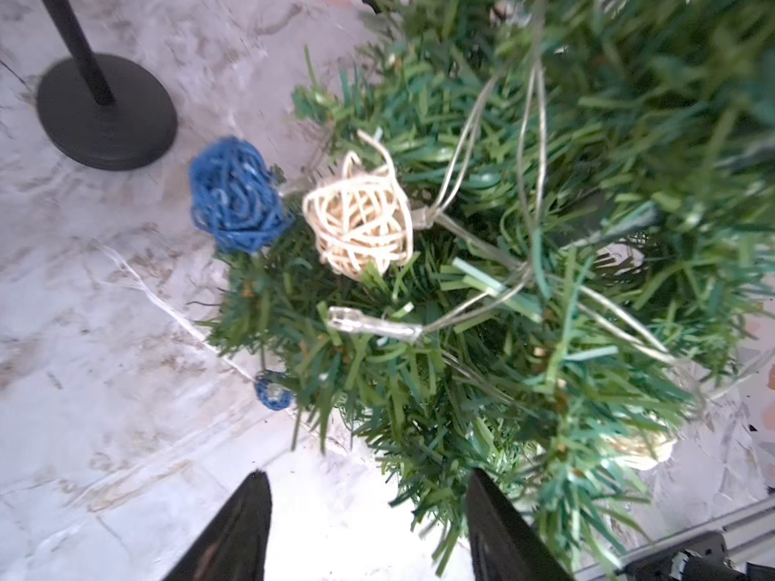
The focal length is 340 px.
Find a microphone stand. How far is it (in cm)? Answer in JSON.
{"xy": [106, 116], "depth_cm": 32.1}
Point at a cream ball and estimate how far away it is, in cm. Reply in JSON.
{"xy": [358, 222], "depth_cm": 9.3}
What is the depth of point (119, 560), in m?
0.27
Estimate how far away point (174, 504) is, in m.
0.29
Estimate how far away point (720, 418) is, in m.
0.57
